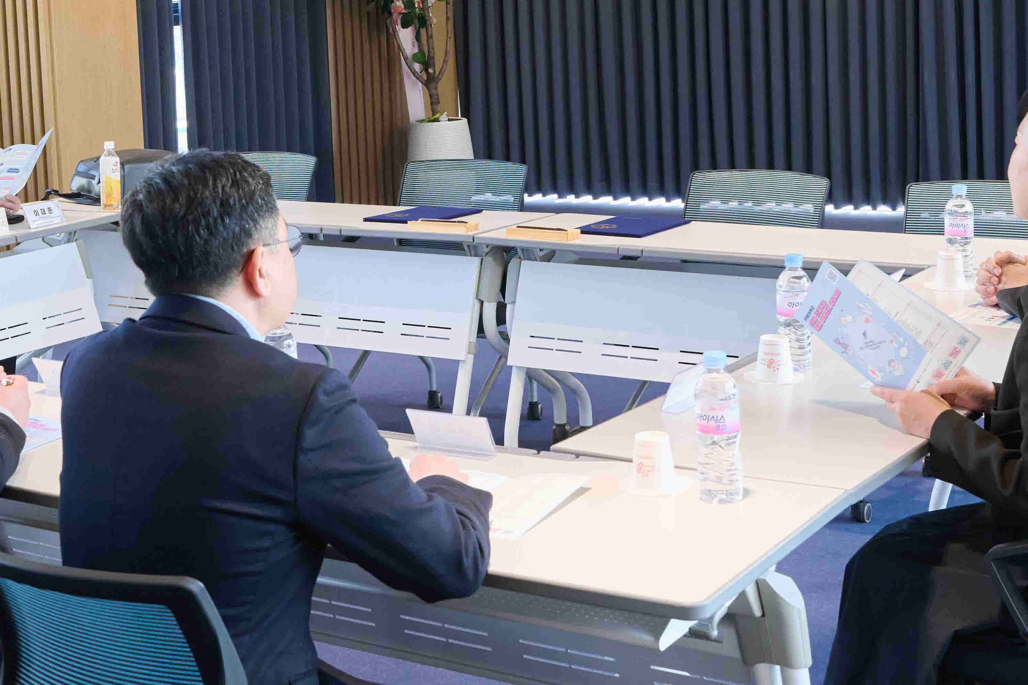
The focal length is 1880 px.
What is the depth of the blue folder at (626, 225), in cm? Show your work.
Edges: (581, 226), (680, 225)
Physical size ≈ 27.1 cm
Apparent size = sqrt((680 - 581)^2 + (226 - 225)^2) = 99 px
Depth = focal length * physical size / apparent size = 1880 * 27.1 / 99 = 514.6 cm
